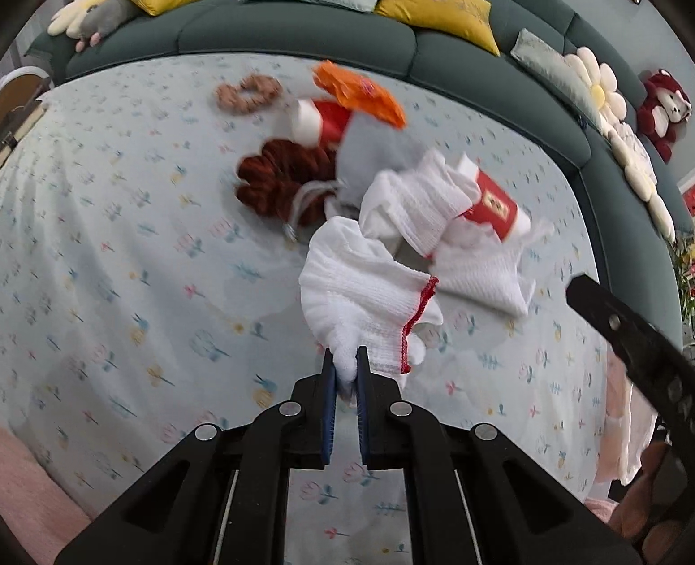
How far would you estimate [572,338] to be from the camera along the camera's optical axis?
0.221 m

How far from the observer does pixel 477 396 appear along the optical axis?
18.1 cm

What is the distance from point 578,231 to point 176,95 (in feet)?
1.853

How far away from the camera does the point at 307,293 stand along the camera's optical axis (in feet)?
0.419

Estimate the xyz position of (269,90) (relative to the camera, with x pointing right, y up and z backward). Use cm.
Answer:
(-8.2, 20.4, -23.4)

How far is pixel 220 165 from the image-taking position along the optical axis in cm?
20.7

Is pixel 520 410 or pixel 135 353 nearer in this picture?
pixel 135 353

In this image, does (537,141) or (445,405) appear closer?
(445,405)

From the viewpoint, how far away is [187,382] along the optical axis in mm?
146

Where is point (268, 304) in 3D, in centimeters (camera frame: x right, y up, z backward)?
(-5.2, -1.5, -17.6)

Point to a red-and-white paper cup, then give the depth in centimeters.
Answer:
[492,203], 20.2 centimeters

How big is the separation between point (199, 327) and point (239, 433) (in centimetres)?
11.3

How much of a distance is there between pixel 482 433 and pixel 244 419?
0.138m

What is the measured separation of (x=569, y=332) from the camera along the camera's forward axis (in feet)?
0.728

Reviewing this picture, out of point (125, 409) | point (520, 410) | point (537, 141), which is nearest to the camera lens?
point (125, 409)

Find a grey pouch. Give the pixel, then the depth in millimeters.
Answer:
[372,149], 193 millimeters

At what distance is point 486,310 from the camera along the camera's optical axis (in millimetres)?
209

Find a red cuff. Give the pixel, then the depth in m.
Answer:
(418, 316), 0.132 m

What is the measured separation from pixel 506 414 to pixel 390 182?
0.660 feet

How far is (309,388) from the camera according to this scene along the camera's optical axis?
0.089 m

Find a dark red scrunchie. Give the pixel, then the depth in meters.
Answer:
(282, 181), 0.181 meters

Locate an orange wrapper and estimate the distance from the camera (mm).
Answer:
[357,93], 181 mm
